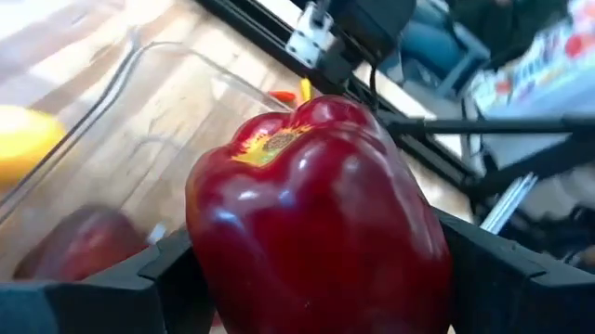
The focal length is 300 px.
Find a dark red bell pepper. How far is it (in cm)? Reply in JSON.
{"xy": [316, 213], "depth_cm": 6.2}
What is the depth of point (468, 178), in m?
0.571
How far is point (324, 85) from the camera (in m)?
0.475
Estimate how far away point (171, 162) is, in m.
0.297
